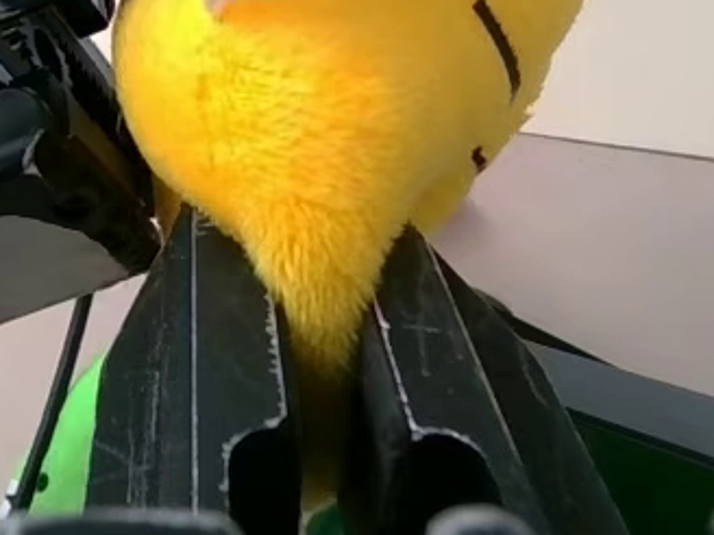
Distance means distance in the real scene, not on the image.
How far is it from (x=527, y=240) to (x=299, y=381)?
0.25m

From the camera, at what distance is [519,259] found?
1.014 feet

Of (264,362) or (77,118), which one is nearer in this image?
(264,362)

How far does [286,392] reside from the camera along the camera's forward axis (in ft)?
0.22

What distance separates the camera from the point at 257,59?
3.10 inches

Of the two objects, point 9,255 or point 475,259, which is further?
point 475,259

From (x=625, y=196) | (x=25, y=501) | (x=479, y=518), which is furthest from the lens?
(x=625, y=196)

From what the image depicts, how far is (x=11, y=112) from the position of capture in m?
0.10

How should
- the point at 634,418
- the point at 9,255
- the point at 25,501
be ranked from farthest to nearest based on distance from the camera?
the point at 25,501
the point at 634,418
the point at 9,255

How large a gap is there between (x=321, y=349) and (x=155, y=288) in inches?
0.60

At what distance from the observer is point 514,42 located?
0.319ft

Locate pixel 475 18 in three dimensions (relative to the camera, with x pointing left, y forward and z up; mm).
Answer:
(-12, 91, 26)

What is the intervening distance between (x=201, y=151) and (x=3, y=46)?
1.63 inches

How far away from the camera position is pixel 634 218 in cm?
30.2

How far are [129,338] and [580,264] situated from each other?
0.809ft

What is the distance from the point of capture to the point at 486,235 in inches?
12.64

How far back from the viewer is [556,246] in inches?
12.07

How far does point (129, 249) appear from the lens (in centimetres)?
12.7

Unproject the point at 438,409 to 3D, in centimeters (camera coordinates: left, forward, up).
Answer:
(-0.6, 6.9, -1.1)

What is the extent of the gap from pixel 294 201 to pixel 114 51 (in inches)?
1.37

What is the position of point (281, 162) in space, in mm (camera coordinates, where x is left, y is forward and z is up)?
(7, 76, 9)

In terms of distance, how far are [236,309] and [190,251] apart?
0.034 feet

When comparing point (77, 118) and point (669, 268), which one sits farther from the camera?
point (669, 268)
